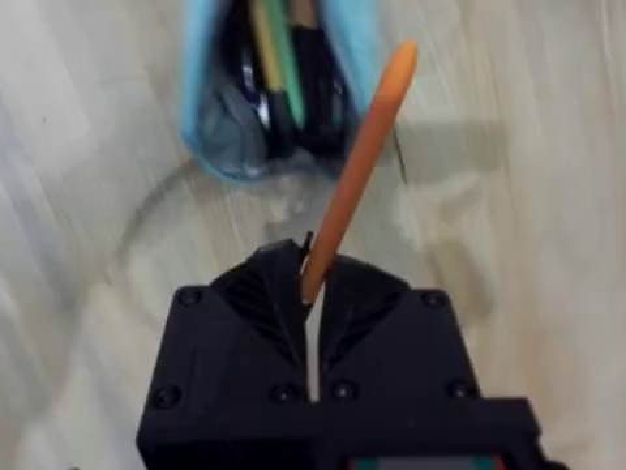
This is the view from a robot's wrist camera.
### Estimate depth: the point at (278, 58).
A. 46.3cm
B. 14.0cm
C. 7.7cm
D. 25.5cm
D

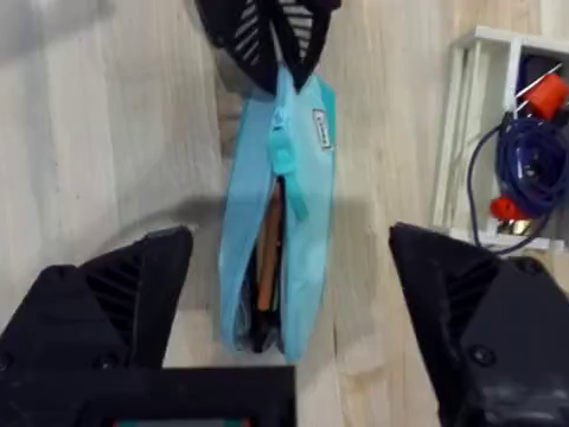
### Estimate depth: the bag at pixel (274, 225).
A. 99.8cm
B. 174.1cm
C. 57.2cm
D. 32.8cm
D

